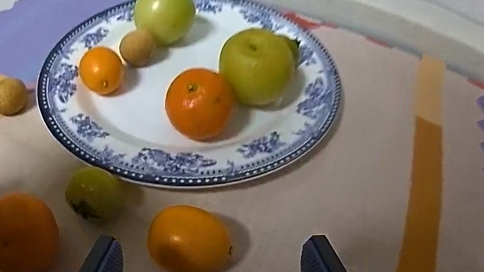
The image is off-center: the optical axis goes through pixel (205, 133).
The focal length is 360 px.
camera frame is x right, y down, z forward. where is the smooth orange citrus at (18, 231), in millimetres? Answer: (-85, 39, 140)
